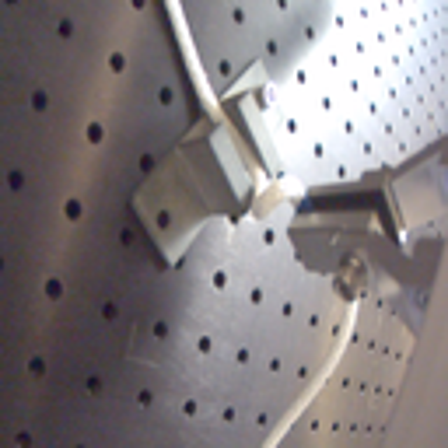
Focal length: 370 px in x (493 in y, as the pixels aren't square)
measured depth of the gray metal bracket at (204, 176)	15.5 cm
